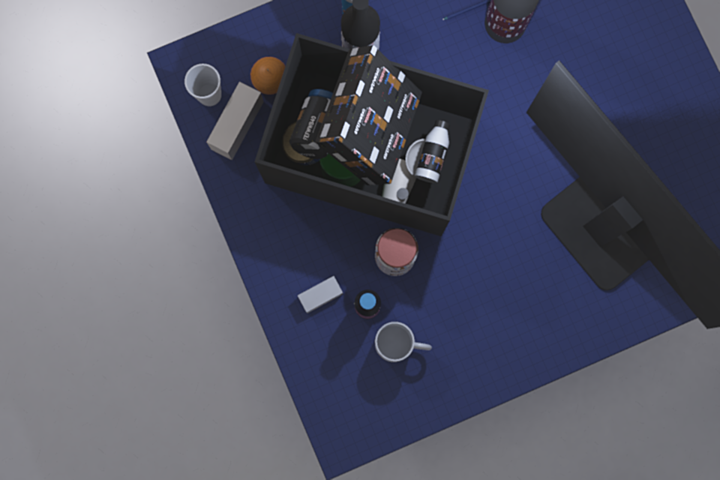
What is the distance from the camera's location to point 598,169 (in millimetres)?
2003

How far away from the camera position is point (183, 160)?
3.009m

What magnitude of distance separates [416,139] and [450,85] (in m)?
0.215

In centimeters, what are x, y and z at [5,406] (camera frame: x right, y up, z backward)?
(-94.1, -44.3, -292.3)

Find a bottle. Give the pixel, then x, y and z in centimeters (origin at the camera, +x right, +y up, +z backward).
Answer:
(367, 304), at (1.5, -12.2, -209.7)

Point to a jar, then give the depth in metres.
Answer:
(396, 251), 2.111 metres

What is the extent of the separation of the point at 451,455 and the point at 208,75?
1.246m

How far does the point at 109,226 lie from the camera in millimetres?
2986

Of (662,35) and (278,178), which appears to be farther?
(662,35)

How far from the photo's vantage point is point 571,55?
2307 mm

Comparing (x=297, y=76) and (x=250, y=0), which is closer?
(x=297, y=76)

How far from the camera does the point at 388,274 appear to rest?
7.351 ft

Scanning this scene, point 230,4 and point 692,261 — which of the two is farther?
point 230,4

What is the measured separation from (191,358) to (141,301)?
20.6 cm

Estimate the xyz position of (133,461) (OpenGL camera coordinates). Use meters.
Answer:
(-0.596, -0.585, -2.904)

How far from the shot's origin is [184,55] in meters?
2.308

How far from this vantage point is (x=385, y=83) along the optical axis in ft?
6.770

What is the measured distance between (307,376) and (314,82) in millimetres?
607

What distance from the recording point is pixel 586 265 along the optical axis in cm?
223.9
